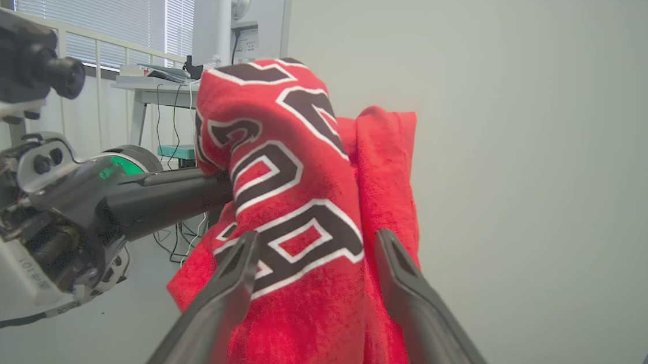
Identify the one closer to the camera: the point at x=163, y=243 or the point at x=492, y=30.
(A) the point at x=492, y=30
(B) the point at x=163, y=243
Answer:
A
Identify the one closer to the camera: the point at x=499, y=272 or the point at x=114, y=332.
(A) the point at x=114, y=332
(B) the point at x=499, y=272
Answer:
B
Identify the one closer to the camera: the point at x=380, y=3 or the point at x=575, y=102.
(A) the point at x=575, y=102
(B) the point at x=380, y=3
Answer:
A
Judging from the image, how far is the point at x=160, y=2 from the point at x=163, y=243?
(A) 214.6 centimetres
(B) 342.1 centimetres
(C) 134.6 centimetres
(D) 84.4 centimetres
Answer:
C
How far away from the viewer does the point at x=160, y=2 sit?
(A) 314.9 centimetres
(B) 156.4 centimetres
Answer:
B
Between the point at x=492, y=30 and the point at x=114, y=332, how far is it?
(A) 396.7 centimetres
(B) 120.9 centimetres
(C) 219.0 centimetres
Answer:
B
